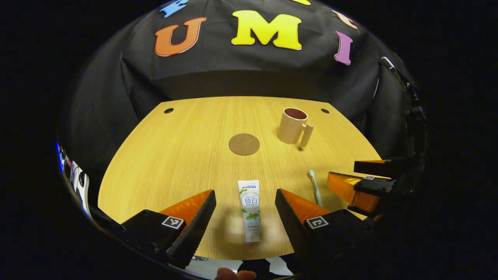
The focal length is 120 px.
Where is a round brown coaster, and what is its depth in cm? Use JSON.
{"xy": [244, 144], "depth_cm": 35.1}
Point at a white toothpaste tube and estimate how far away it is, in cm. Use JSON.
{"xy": [249, 210], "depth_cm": 20.1}
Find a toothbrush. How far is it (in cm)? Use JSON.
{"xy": [316, 189], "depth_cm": 23.5}
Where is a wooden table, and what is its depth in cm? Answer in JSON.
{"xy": [186, 155], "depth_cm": 31.3}
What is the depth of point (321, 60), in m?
0.43
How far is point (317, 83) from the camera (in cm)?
55.7
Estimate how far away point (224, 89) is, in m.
0.58
